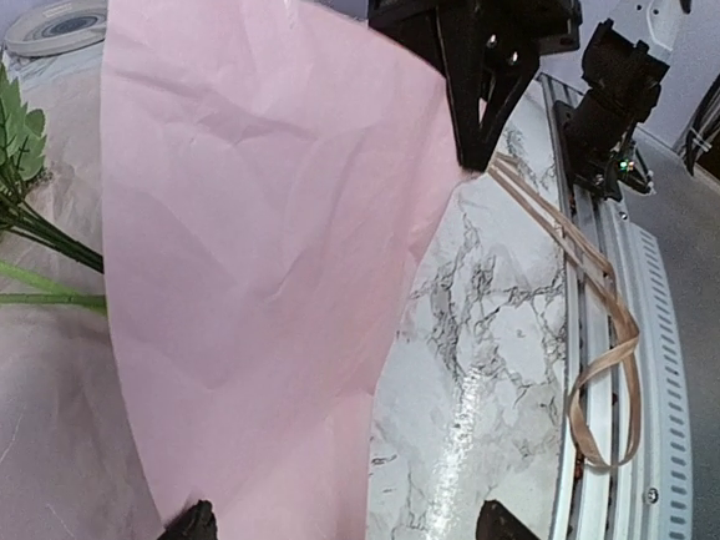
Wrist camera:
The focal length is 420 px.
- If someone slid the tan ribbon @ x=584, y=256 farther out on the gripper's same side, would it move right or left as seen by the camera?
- Right
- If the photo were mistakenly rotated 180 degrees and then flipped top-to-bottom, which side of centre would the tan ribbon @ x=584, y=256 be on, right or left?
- Left
